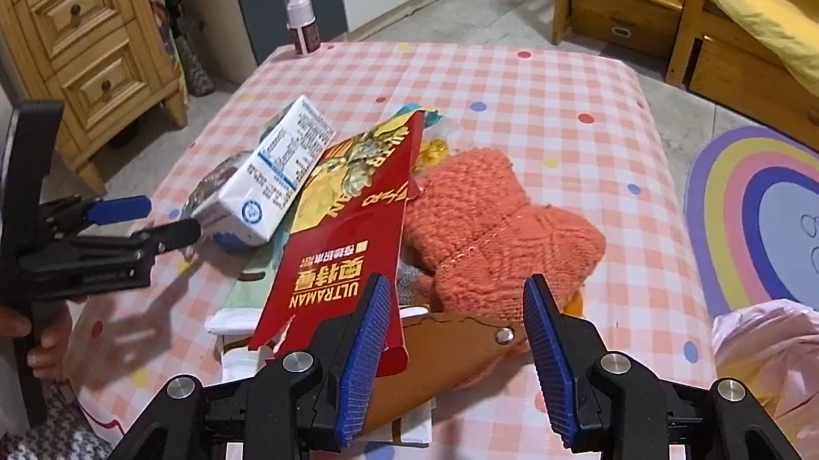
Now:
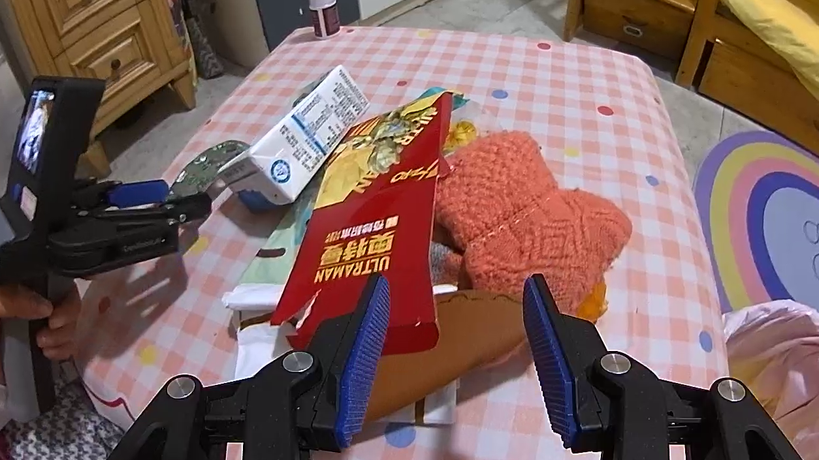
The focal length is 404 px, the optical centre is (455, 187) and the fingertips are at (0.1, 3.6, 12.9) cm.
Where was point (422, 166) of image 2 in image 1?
[393, 188]
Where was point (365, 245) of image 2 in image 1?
[336, 270]
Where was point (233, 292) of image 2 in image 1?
[215, 317]
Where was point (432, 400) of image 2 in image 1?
[408, 420]
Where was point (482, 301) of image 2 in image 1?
[451, 323]
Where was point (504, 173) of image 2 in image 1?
[473, 192]
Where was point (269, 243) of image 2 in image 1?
[250, 268]
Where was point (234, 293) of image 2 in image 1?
[216, 317]
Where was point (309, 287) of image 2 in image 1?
[284, 312]
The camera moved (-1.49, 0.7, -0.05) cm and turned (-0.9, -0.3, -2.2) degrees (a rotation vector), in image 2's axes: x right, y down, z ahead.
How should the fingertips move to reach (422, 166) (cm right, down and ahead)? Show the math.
Match in image 1: (393, 188)
Lens distortion: small
With the camera's turn undone = (393, 188) rotated by (0.9, 0.3, 2.2) degrees = (395, 179)
Disparity in x = 395 − 422 = -27 px
Pixels from centre = 395 − 455 = -60 px
Depth = (focal length × move right − pixels from centre × move ahead) / disparity = (404 × (-1.49) − (-60) × (-0.05)) / (-27) = (-601.96 − 3) / (-27) = -604.96 / (-27) = 22.4 cm
Right of the camera = (x − centre x) × depth / focal length = (422 − 455) × 22.4 / 404 = -1.8 cm
Down from the camera = (y − centre y) × depth / focal length = (166 − 187) × 22.4 / 404 = -1.2 cm
Offset = (right, down, depth) − fingertips = (-1.8, -1.2, 22.4) − (0.1, 3.6, 12.9) = (-1.9, -4.8, 9.5) cm
Between the fingers? no
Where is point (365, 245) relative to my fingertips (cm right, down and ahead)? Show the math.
Match in image 1: (336, 270)
Lens distortion: too large to triangulate
Depth ≈ 18.5 cm
Right of the camera = (x − centre x) × depth / focal length = (365 − 455) × 18.5 / 404 = -4.1 cm
Down from the camera = (y − centre y) × depth / focal length = (245 − 187) × 18.5 / 404 = 2.7 cm
Offset = (right, down, depth) − fingertips = (-4.1, 2.7, 18.5) − (0.1, 3.6, 12.9) = (-4.2, -0.9, 5.6) cm
Between the fingers? no
